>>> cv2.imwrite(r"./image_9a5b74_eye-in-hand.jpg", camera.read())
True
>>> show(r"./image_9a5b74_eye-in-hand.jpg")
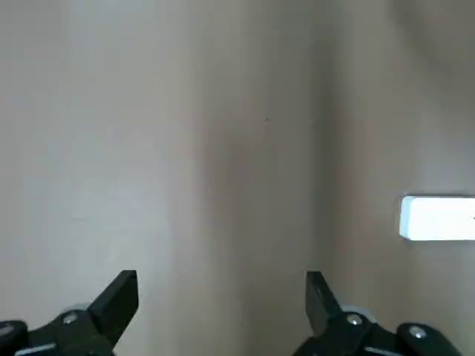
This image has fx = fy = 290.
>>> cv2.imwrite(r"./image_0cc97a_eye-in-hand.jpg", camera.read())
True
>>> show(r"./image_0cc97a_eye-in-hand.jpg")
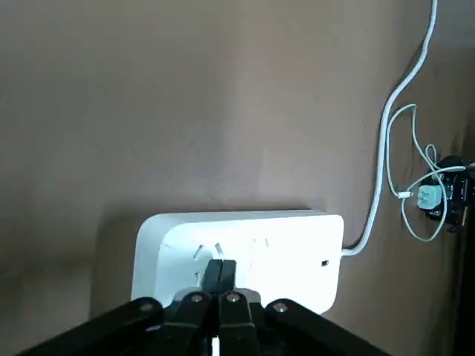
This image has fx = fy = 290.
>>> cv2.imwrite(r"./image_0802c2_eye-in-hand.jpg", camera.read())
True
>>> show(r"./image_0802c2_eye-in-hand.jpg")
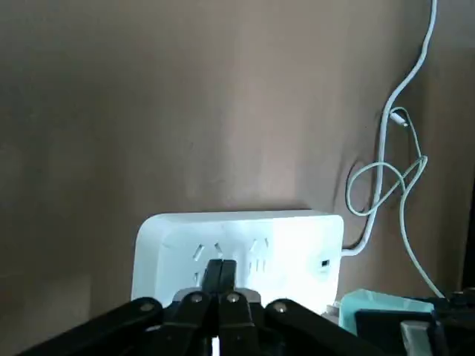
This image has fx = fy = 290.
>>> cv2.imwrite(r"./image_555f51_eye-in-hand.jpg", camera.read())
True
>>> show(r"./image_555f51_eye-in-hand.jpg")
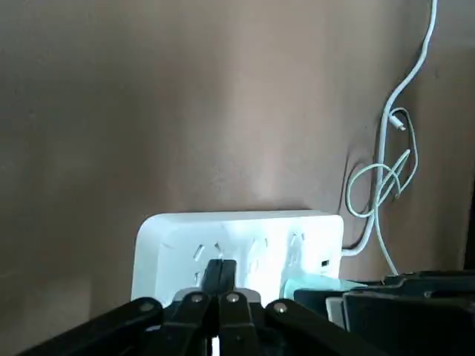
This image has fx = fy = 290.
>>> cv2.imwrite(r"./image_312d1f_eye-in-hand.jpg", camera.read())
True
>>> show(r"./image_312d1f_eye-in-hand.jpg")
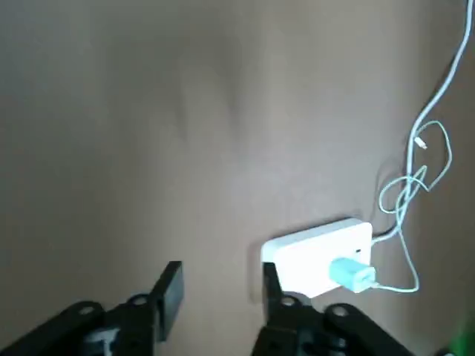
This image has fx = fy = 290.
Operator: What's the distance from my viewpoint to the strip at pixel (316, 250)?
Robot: 14.8 inches
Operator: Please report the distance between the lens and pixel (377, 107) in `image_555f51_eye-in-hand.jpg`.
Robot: 14.2 inches
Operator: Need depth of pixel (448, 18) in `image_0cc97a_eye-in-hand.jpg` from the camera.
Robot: 21.5 inches
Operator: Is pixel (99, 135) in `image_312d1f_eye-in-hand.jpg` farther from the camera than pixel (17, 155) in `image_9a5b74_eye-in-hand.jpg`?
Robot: no
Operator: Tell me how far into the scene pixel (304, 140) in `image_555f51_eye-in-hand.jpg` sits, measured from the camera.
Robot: 10.2 inches
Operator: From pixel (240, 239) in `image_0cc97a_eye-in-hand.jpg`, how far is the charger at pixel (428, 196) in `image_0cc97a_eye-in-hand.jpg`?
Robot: 19.0 inches
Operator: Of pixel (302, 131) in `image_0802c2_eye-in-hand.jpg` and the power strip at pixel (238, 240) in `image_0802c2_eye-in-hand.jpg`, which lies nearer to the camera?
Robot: the power strip at pixel (238, 240) in `image_0802c2_eye-in-hand.jpg`
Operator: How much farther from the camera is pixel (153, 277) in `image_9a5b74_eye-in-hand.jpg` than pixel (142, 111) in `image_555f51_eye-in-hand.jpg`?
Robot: 14.3 inches
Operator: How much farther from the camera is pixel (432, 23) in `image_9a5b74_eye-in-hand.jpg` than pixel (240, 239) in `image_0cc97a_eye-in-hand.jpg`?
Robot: 15.5 inches
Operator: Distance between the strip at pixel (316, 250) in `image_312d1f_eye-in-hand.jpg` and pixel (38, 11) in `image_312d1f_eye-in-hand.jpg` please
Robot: 14.7 inches
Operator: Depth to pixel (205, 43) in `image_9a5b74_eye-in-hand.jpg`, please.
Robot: 19.5 inches
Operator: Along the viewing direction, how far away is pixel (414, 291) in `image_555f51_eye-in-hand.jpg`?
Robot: 6.6 inches
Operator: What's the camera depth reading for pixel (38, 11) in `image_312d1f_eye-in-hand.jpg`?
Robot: 8.6 inches
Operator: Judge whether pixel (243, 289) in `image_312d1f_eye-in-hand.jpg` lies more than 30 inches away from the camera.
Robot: no
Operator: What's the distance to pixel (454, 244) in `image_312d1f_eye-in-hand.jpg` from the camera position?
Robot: 25.6 inches
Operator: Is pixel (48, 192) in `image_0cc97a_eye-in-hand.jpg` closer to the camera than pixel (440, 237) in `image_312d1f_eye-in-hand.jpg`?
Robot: yes
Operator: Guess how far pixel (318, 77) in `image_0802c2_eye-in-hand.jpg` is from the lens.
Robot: 10.5 inches
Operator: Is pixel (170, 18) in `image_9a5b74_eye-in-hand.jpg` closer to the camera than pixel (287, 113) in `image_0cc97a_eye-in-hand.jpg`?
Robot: no
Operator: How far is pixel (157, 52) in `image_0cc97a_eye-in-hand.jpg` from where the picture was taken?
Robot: 6.2 inches
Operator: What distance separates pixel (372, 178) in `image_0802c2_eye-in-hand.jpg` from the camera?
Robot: 14.4 inches
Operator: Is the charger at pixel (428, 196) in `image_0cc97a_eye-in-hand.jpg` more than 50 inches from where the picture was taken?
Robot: no
